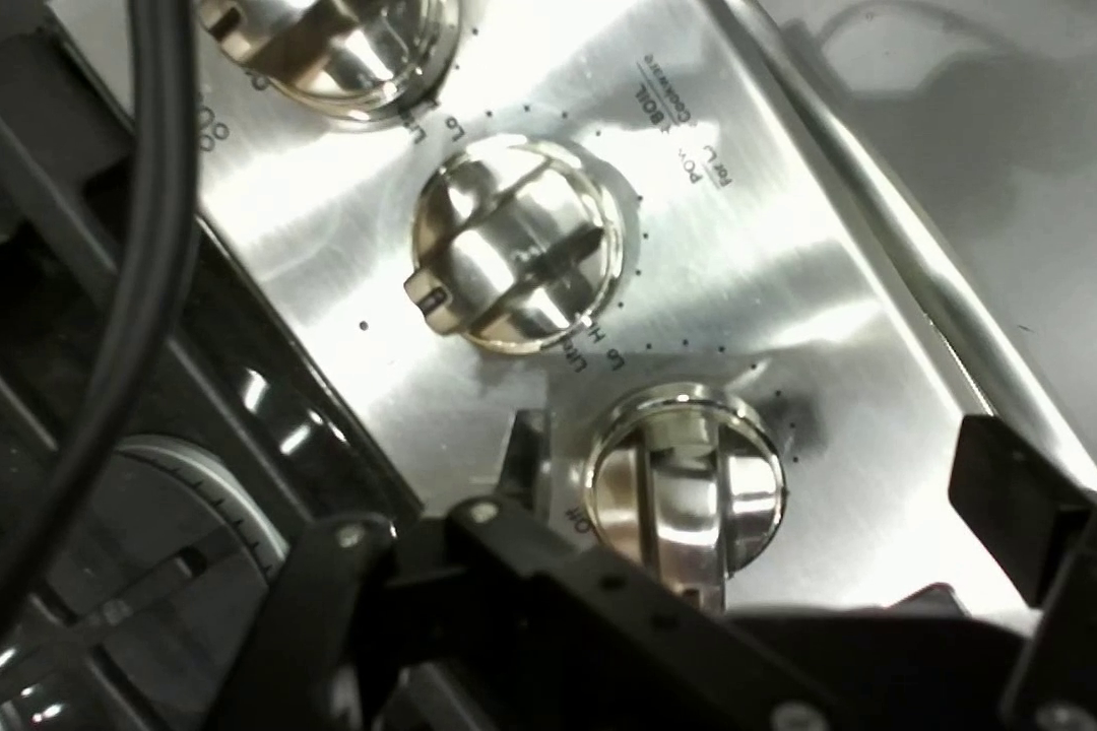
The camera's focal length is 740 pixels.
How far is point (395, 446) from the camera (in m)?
0.213
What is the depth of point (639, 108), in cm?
18.4
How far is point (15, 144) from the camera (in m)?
0.188
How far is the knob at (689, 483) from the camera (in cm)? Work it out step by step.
True span: about 4.9 cm
Edge pixels: (605, 427), (771, 539)
Span in pixels = sqrt((771 - 605)^2 + (539 - 427)^2) = 200 px
Distance = focal length * true span / span in pixels = 740 * 4.9 / 200 = 18.1 cm
